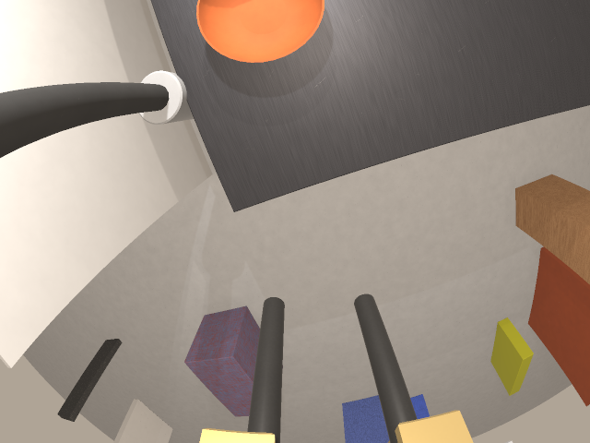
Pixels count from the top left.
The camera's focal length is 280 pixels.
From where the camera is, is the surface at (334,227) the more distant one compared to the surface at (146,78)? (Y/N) Y
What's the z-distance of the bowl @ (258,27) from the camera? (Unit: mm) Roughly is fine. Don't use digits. Three hundred fifty-seven millimetres
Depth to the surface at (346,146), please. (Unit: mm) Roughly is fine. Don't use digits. Four hundred thirty millimetres
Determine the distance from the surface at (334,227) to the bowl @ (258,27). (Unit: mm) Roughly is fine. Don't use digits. One thousand one hundred thirteen millimetres
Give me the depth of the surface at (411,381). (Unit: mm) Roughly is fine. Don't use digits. One thousand eight hundred ninety-one millimetres
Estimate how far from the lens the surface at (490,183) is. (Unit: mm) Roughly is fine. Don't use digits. One thousand two hundred sixty millimetres
